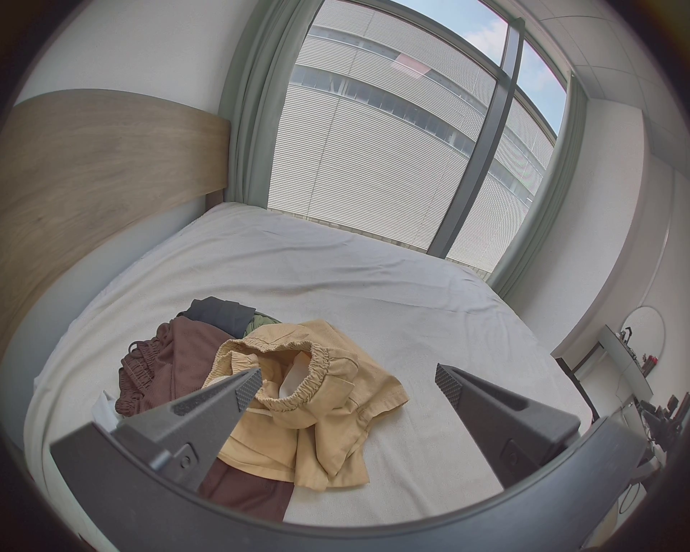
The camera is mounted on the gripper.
how far away is point (295,342) from the camera in this shot
Use mm.
230 mm
how far away is point (491,371) from the camera in this shot
Use mm.
461 mm
how far away is point (329,205) from the camera in this shot
Use mm.
1217 mm
